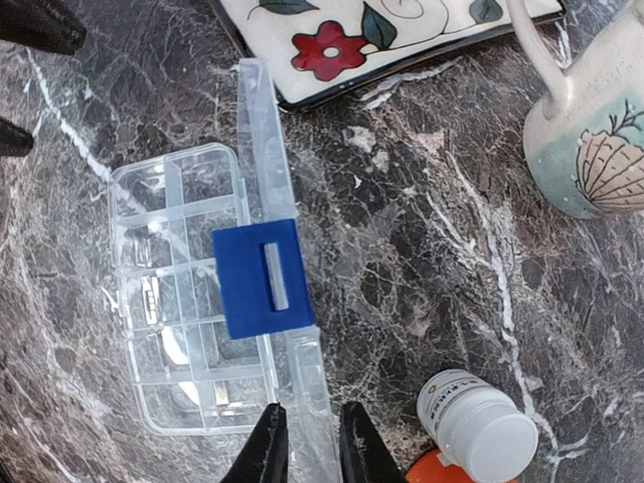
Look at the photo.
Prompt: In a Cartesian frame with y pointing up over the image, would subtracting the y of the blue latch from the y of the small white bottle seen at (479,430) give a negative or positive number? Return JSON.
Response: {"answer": "negative"}

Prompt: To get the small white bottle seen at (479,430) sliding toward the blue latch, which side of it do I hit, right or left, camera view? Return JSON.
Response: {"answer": "right"}

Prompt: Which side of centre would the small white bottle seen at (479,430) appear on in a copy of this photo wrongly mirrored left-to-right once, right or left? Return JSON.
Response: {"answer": "left"}

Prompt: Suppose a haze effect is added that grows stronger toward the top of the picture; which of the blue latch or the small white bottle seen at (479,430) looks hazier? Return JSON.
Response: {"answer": "the blue latch"}

